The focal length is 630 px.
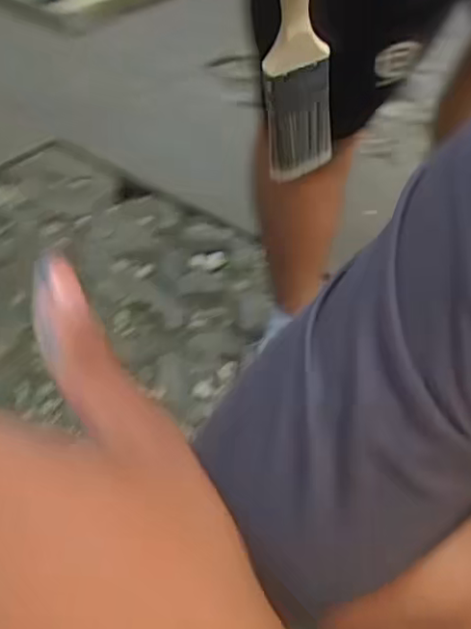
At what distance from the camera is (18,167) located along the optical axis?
138.3cm

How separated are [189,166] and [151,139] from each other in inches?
5.20

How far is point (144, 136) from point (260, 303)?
2.933ft

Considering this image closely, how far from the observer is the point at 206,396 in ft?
3.287

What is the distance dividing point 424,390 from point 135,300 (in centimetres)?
99.0

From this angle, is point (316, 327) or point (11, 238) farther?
point (11, 238)

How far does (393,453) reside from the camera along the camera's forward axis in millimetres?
217

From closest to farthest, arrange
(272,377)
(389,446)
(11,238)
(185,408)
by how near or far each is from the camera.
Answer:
1. (389,446)
2. (272,377)
3. (185,408)
4. (11,238)

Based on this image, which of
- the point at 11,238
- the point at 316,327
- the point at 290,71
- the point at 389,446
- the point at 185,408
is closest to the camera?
the point at 389,446

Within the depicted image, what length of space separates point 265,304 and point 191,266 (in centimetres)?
17.4

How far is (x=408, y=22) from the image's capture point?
1.880 feet

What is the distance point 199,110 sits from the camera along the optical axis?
1.730 meters

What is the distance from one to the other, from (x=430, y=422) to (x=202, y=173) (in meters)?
1.793

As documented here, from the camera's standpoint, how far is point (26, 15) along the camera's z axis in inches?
76.14

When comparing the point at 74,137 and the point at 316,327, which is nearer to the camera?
the point at 316,327

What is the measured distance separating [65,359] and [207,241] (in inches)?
42.71

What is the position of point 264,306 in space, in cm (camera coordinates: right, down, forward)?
(5.5, -1.4, 114.0)

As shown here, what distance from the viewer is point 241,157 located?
1886 millimetres

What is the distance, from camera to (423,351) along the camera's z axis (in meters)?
0.207

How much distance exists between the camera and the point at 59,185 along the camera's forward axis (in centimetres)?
140.5

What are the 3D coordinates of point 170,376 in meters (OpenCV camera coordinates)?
(-0.103, 0.101, 1.047)

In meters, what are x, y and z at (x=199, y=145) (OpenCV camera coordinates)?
(-0.095, -0.483, 1.840)
